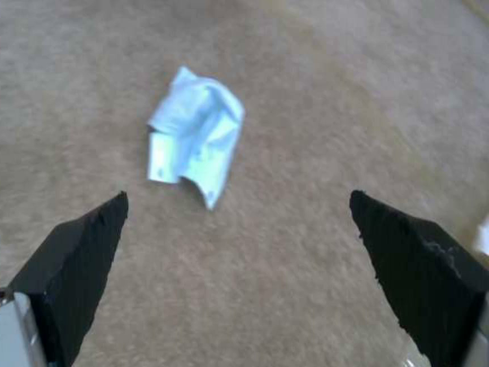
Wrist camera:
Q1. To grasp the mask, what opening width is needed?
A. 4.8 cm B. 1.5 cm C. 8.6 cm D. 2.7 cm
A1. C.

